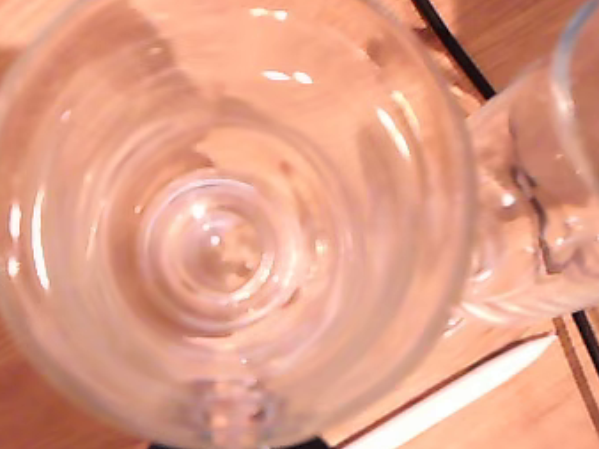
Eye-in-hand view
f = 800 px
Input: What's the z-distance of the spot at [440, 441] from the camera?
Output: 267 mm
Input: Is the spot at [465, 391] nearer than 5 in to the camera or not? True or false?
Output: False
